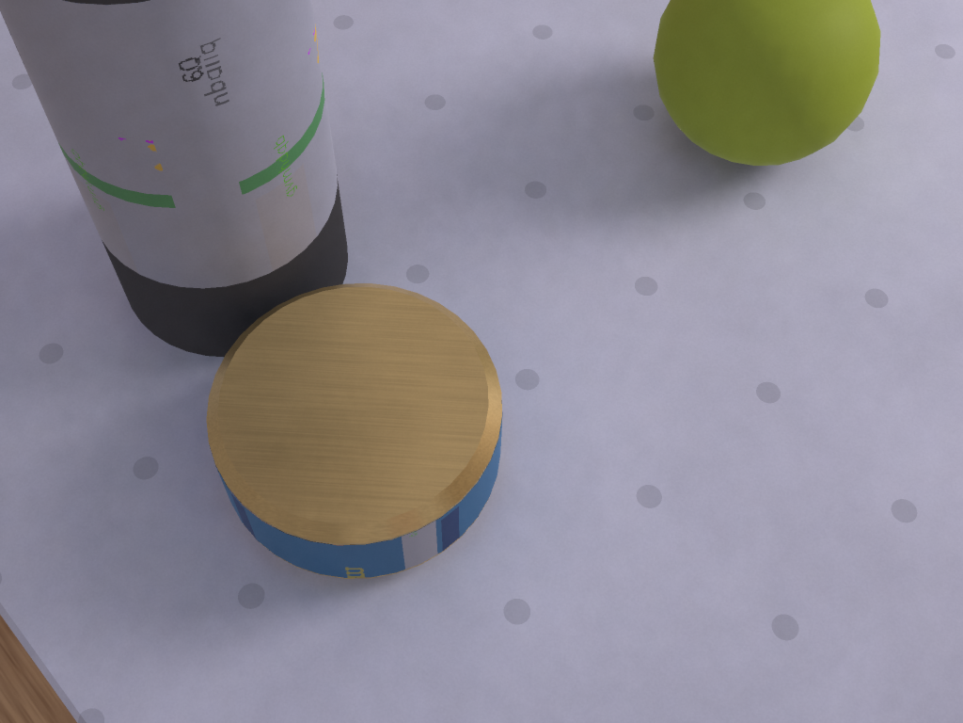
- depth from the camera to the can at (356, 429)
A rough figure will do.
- 339 mm.
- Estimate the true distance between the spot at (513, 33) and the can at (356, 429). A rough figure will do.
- 199 mm.
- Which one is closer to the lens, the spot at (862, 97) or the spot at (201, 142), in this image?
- The spot at (201, 142).
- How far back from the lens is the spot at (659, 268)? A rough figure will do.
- 411 mm.
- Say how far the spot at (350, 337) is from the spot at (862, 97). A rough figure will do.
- 187 mm.
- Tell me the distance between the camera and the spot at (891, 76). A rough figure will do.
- 457 mm.
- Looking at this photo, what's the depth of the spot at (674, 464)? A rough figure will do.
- 374 mm.
